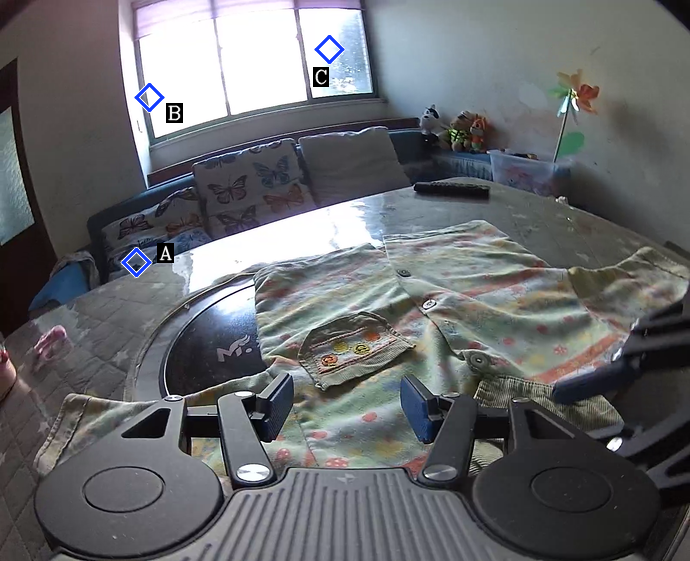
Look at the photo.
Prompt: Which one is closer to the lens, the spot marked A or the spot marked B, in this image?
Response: the spot marked A

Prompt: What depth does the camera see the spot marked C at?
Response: 2206 mm

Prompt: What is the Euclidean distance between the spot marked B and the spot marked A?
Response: 1610 mm

